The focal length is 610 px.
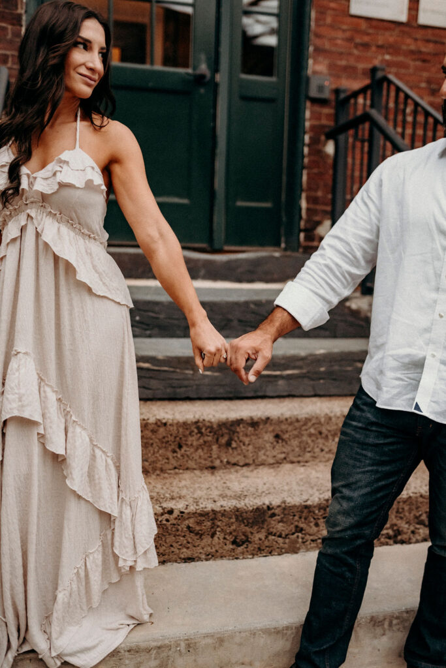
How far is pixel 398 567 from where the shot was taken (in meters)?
2.42

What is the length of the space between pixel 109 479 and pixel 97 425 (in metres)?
0.16

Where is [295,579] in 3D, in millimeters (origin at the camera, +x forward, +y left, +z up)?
(2283, -271, -919)

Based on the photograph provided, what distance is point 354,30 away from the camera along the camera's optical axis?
4.36 meters

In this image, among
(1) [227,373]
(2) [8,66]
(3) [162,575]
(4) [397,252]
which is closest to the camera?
(4) [397,252]

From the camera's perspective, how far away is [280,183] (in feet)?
14.9

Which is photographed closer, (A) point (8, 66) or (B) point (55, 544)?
(B) point (55, 544)

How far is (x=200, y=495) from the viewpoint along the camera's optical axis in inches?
96.7

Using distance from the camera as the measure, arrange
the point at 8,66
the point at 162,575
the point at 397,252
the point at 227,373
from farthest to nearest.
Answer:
the point at 8,66 > the point at 227,373 > the point at 162,575 > the point at 397,252

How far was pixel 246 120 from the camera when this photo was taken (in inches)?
173

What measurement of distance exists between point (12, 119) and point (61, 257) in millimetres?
407

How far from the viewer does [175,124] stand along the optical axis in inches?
166

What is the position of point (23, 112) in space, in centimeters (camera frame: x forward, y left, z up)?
(168, 55, 61)

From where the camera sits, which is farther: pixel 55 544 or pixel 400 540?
pixel 400 540

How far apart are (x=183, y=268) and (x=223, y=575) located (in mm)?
1206

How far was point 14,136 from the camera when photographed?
5.53ft

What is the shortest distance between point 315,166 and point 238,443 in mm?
2491

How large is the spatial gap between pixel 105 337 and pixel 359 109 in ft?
11.5

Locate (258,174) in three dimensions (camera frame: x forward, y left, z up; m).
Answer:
(4.47, -0.26, 1.17)

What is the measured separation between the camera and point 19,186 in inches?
65.6

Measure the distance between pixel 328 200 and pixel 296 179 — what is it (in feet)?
0.95

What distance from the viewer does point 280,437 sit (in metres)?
2.79
